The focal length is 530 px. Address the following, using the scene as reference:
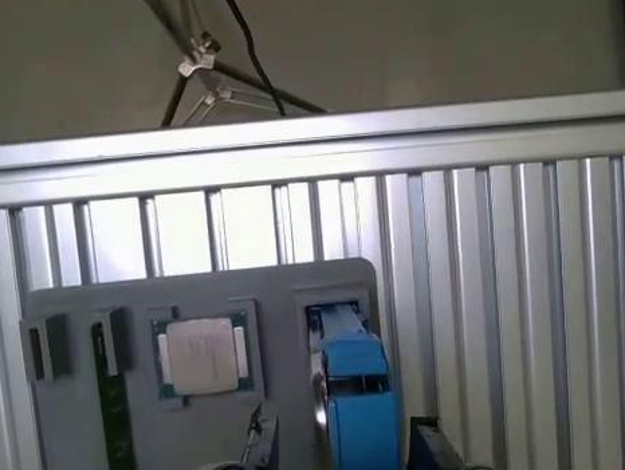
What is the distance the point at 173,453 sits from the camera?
30.1 cm

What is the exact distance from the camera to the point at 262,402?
0.299 m

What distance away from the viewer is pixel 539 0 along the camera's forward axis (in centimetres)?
109.3

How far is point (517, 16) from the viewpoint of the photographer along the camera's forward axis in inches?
42.96

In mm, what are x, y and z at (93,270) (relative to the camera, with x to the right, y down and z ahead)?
(-132, 21, 312)

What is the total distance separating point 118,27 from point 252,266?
978mm

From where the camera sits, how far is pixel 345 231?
31.3cm

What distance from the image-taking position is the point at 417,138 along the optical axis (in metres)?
0.315

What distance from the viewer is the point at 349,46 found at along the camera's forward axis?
108.6 cm

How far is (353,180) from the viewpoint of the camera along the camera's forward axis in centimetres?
31.4

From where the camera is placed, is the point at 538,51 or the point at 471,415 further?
the point at 538,51

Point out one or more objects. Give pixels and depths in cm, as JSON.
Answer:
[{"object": "small square silver chip", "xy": [200, 353], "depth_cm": 28.8}]

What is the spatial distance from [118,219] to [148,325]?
0.215ft

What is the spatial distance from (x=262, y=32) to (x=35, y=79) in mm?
483

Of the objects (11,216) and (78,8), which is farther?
(78,8)

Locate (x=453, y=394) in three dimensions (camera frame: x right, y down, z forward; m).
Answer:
(0.086, 0.096, 0.312)

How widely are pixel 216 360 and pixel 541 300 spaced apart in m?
0.195
